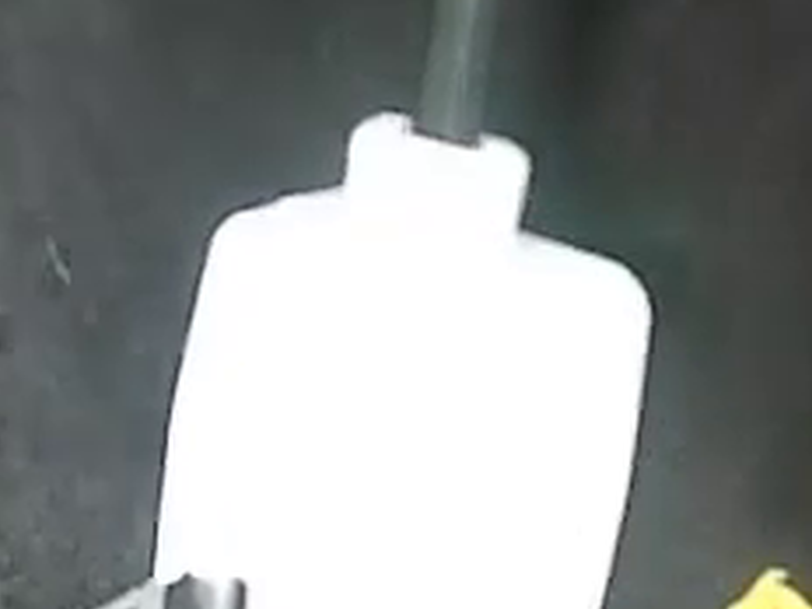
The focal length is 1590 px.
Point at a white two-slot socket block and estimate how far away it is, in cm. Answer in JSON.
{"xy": [400, 551], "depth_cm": 10.7}
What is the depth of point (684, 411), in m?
0.130
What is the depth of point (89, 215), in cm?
12.5
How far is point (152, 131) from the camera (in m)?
0.122
